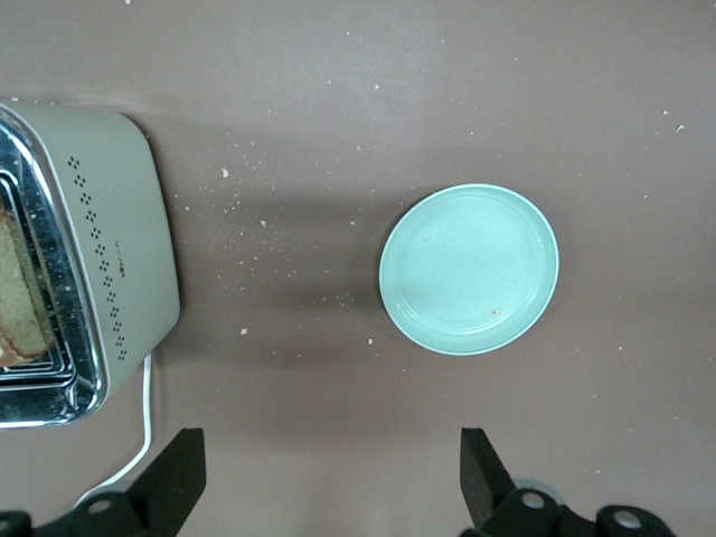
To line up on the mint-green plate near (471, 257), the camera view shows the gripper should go up.
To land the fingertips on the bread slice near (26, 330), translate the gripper twenty-two centimetres left, one centimetre up and thirteen centimetres forward.
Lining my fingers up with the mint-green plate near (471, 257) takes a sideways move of thirteen centimetres right.
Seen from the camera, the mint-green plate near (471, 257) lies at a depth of forty-nine centimetres.
